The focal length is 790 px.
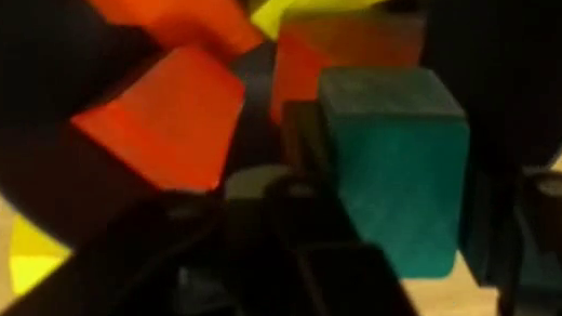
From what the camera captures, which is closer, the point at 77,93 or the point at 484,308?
the point at 77,93

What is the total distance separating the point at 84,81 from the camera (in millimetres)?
250

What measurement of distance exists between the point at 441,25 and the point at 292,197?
0.147m

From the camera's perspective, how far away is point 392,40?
0.227 m

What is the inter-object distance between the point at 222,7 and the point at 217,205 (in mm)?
120

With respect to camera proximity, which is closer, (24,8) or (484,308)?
(24,8)

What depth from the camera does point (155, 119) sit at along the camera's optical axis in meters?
0.233

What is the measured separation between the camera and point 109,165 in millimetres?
256

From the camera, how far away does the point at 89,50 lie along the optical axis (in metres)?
0.250

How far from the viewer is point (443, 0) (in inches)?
9.84

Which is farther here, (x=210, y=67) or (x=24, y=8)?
(x=210, y=67)

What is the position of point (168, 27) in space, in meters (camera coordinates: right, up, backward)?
(-0.033, 0.038, -0.226)

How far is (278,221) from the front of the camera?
4.68 inches

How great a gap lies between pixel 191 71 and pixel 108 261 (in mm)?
136

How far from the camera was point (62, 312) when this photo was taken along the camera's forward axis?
97 millimetres

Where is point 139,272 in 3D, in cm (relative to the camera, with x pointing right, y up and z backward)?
(-1.8, -1.5, -10.4)
